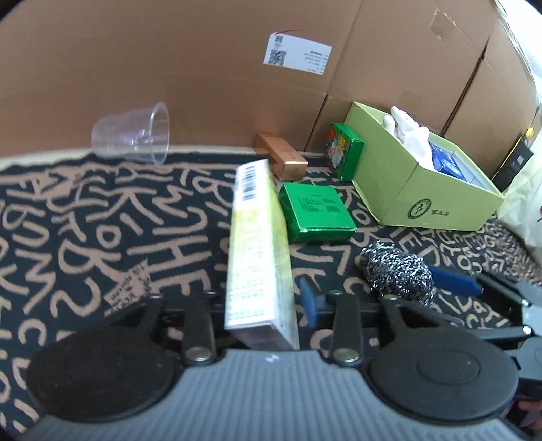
Operator: Can you tell how far point (x=192, y=289) is from the camera? Answer in a sentence.
Robot: The depth of point (x=192, y=289) is 0.163m.
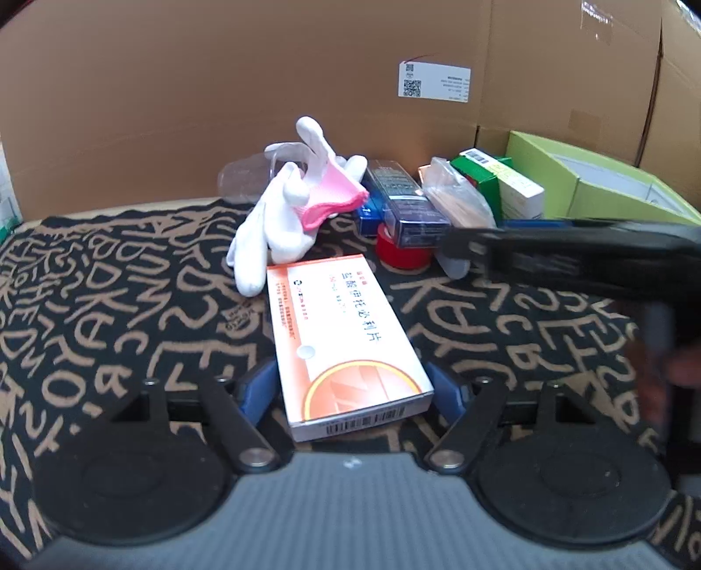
Operator: Can you tell how far point (x=75, y=325) is from the camera? Answer in a sentence.
Robot: The depth of point (x=75, y=325) is 0.174m.
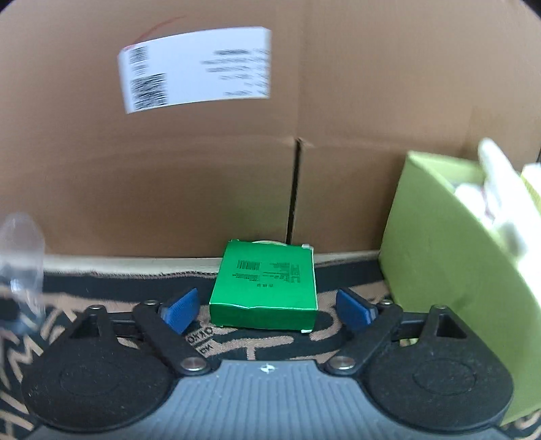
Operator: Can you tell how far point (x=292, y=418) is from the camera? Answer in a sentence.
Robot: The depth of point (x=292, y=418) is 0.040m.
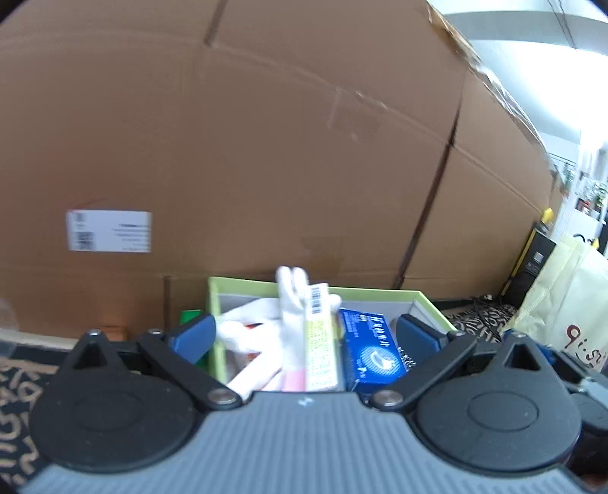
Operator: Can you tell how far point (x=258, y=195) is from the camera? Answer in a sentence.
Robot: The depth of point (x=258, y=195) is 0.274m.
